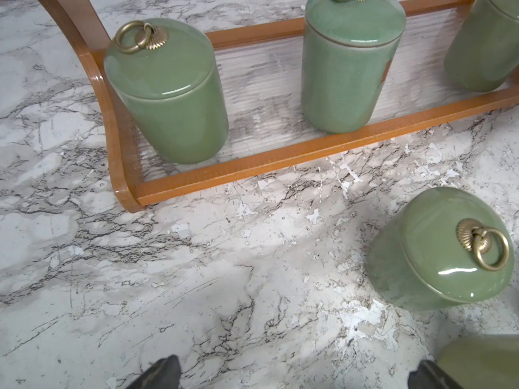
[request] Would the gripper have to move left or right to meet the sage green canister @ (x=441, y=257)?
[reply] Right, judging by the image.
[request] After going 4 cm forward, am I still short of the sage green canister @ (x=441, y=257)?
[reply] Yes
